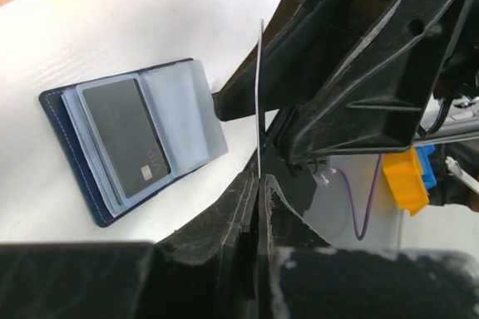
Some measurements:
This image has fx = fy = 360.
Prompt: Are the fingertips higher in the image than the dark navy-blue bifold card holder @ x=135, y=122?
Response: No

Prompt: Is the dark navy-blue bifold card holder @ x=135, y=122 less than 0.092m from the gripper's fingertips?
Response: No

